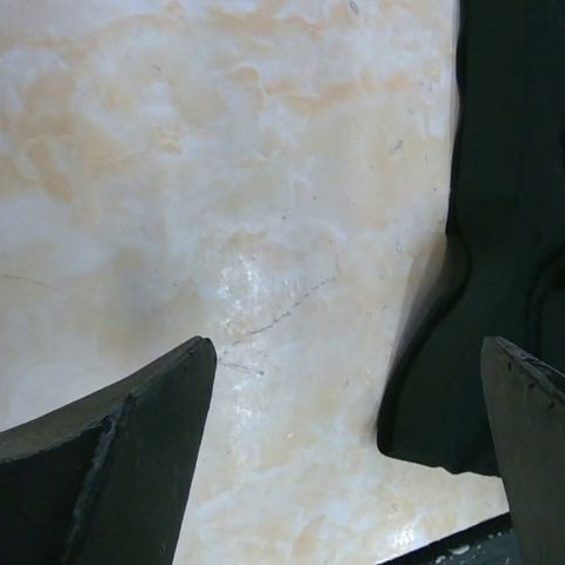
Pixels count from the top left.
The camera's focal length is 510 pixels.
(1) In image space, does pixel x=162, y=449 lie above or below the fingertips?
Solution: below
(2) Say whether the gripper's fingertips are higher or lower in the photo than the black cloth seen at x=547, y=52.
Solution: lower
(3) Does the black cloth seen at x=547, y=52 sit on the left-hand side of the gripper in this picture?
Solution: no
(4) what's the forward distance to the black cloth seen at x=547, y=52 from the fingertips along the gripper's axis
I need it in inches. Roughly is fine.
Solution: 9 in
